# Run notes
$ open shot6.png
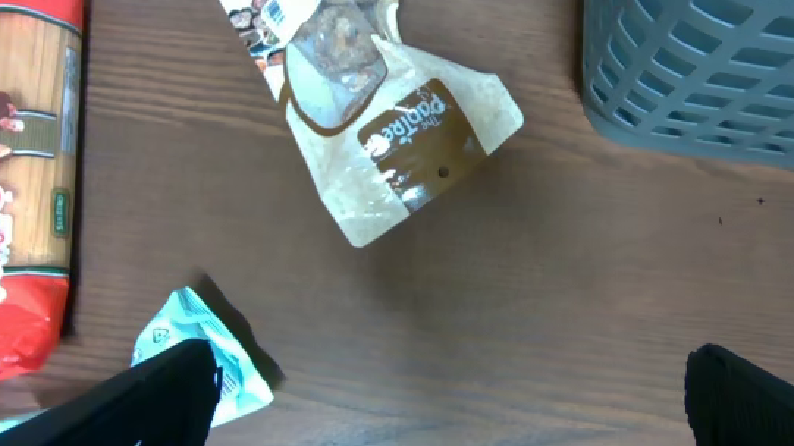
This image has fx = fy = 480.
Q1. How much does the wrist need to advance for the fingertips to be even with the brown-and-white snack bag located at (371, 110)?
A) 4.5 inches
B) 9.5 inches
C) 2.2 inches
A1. B

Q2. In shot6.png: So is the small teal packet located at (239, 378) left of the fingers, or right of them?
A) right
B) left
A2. B

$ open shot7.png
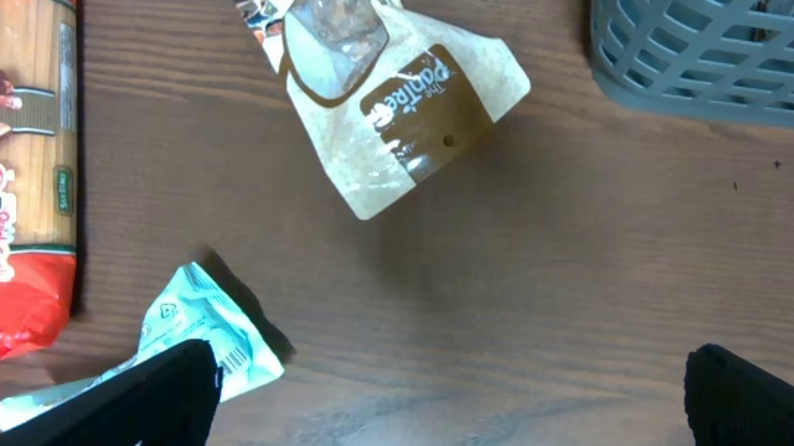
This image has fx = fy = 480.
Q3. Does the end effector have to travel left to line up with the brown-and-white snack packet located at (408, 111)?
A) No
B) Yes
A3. B

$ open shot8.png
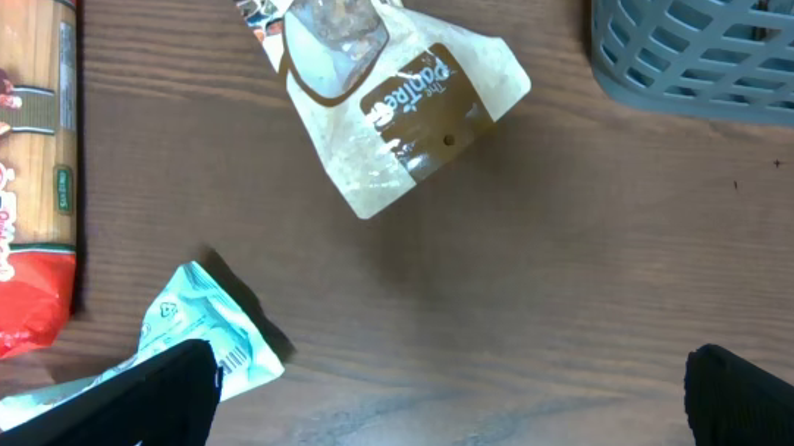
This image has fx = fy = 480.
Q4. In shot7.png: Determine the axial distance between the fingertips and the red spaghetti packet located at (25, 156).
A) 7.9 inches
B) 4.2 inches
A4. A

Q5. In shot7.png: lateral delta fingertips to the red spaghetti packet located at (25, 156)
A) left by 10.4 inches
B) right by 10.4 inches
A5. A

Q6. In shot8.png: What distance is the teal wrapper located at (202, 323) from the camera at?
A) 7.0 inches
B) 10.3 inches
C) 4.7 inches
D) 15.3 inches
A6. B

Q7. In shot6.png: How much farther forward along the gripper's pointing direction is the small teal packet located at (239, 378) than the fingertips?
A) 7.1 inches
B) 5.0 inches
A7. B

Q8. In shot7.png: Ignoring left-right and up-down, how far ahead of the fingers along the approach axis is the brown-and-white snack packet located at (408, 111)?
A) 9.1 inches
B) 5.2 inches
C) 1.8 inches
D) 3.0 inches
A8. A

